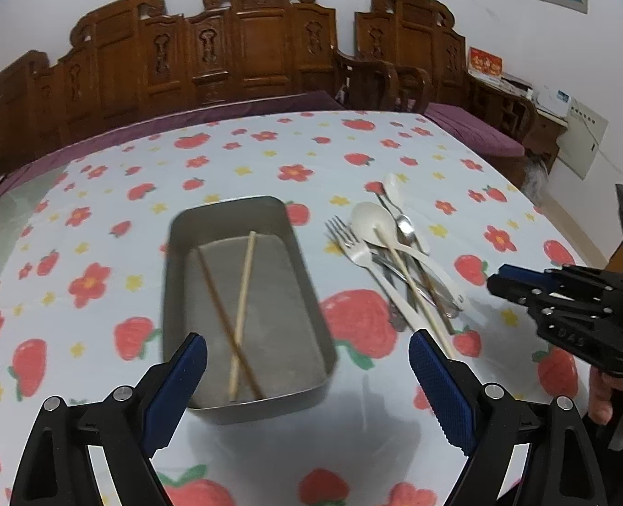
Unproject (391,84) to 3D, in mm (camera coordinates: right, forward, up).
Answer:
(243, 721, 512)

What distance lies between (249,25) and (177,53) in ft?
1.150

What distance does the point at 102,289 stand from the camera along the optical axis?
0.264 meters

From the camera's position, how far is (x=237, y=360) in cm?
22.1

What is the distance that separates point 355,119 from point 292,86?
0.697 meters

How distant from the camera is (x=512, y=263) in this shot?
12.49 inches

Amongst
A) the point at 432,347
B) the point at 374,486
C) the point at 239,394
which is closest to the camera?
the point at 432,347

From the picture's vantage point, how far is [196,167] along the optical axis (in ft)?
1.487

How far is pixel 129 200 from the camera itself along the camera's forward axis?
387 millimetres

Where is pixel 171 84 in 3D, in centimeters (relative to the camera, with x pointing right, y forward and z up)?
(-63.3, 99.6, 76.9)

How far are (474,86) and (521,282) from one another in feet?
5.238

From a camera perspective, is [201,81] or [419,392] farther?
[201,81]

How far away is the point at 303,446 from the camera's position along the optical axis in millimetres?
176

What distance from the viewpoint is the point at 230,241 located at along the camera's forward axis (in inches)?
12.60

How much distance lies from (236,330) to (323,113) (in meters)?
0.612

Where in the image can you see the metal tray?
[305, 313]

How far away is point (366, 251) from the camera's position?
1.017 feet

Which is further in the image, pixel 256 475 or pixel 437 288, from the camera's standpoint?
pixel 437 288
